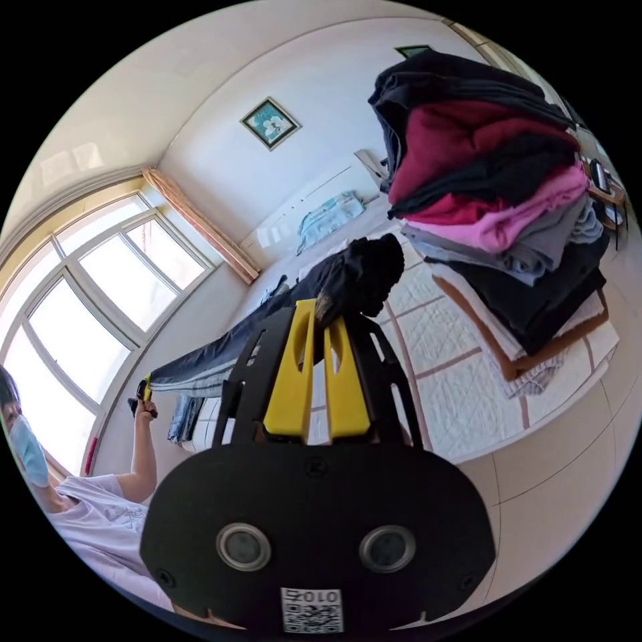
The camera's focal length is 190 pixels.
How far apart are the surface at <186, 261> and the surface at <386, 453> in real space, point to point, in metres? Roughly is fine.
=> 2.9
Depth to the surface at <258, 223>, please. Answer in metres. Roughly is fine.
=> 2.2
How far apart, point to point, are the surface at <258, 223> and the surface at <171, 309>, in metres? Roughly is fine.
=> 1.6
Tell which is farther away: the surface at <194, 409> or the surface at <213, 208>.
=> surface at <213, 208>
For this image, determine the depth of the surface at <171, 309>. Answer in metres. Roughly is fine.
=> 1.6
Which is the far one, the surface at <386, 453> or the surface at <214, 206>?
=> surface at <214, 206>
